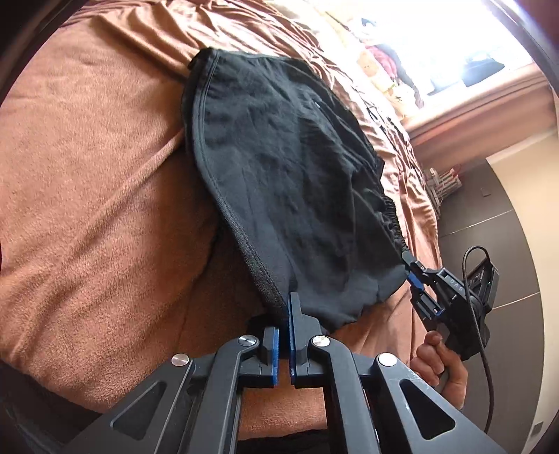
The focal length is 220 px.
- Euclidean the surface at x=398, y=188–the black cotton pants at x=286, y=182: 17.8 inches
